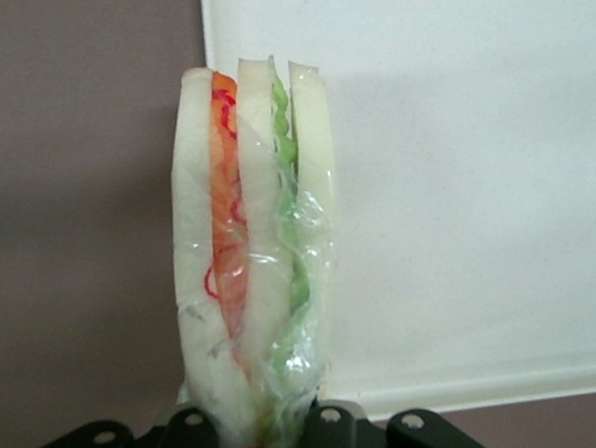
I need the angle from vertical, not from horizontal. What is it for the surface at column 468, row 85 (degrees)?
90

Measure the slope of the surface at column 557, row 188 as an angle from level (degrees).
1

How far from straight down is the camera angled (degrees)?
12

